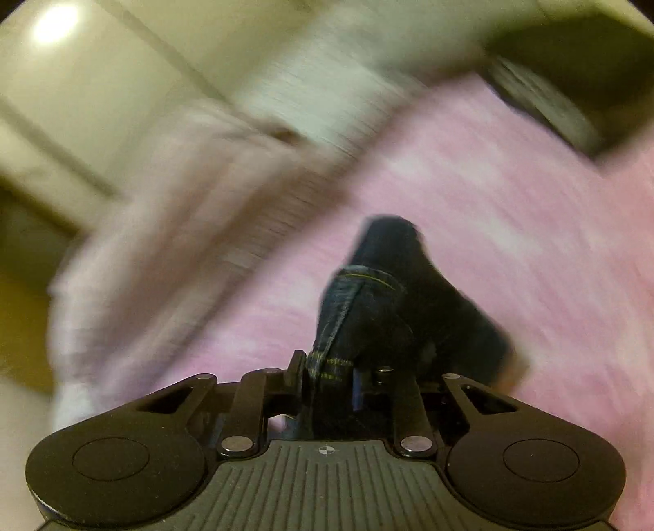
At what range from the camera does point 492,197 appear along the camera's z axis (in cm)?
32.3

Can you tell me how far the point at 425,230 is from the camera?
14.20 inches

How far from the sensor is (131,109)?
1294 mm

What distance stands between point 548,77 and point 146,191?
2.021ft

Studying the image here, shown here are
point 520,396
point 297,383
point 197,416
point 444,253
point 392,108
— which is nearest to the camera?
point 197,416

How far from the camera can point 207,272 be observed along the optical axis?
0.427m

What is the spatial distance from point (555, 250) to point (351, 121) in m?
0.379

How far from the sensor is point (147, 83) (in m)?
1.237

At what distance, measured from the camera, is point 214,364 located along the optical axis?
1.553 feet

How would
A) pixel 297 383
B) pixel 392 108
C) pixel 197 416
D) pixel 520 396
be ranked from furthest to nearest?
pixel 392 108 > pixel 520 396 > pixel 297 383 > pixel 197 416

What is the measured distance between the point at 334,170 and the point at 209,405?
18.29 inches

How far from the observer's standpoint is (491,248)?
304mm

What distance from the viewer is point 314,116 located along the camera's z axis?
1.610ft

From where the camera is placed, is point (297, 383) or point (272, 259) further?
point (272, 259)

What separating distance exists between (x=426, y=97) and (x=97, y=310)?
2.317ft

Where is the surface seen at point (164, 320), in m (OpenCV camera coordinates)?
(-0.282, 0.061, 0.456)

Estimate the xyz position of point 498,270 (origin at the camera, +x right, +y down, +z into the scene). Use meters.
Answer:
(0.179, -0.015, 0.290)

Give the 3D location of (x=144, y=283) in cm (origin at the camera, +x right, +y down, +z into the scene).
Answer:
(-28.6, -0.1, 40.3)

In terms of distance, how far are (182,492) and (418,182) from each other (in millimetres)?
428

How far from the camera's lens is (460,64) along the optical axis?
0.396 meters

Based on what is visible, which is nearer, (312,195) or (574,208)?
(574,208)

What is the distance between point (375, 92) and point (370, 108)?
3.7 centimetres
